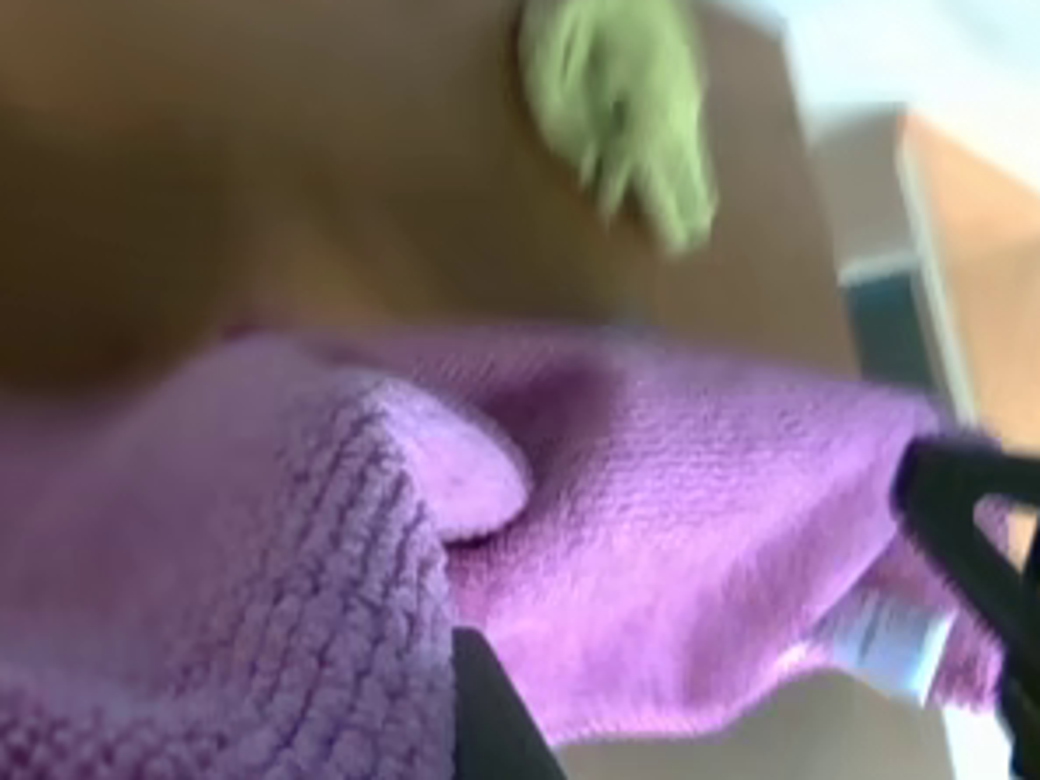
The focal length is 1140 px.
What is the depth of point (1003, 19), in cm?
103.9
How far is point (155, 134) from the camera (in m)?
0.402
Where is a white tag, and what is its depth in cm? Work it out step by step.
Location: (880, 634)
Edge pixels: (821, 626), (939, 659)
Span in the image = √((939 − 821)² + (659 − 626)²) = 123 px
Actual span ≈ 2.3 cm
Depth = focal length × actual span / span in the image = 1140 × 2.3 / 123 = 21.3 cm
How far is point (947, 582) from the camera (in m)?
0.209
